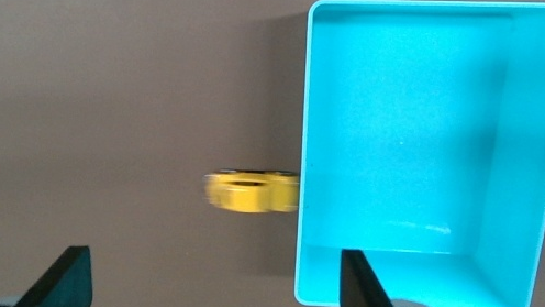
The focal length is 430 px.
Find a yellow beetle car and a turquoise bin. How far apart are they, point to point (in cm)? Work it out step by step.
Yellow beetle car: pixel (241, 190), depth ≈ 50.3 cm
Turquoise bin: pixel (436, 101), depth ≈ 49.0 cm
Gap across the image ≈ 24.9 cm
Depth gap = 50.3 − 49.0 = 1.3 cm
Distance = √(gap across the image² + depth gap²) = √(24.9² + 1.3²) = 24.9 cm
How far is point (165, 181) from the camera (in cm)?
54.3
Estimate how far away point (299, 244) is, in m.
0.439
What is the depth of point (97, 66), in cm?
51.9
